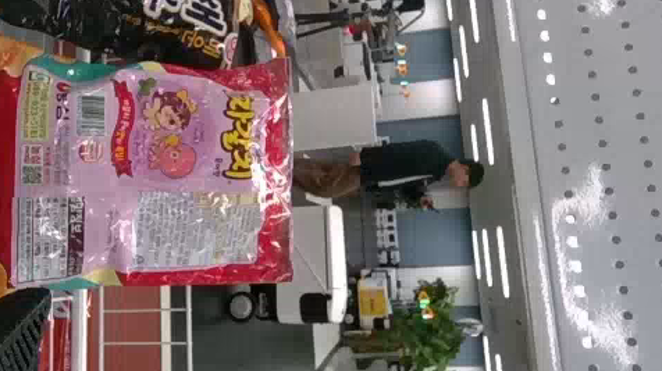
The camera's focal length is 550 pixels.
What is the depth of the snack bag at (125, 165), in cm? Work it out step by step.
Physical size ≈ 15.0 cm
Opposite edges: (125, 67), (125, 284)
Size in pixels = 284 − 67 = 217 px
Depth = focal length × physical size / size in pixels = 550 × 15.0 / 217 = 38.0 cm
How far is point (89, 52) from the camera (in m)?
0.41
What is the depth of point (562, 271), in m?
0.36
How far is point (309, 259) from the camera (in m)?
3.27
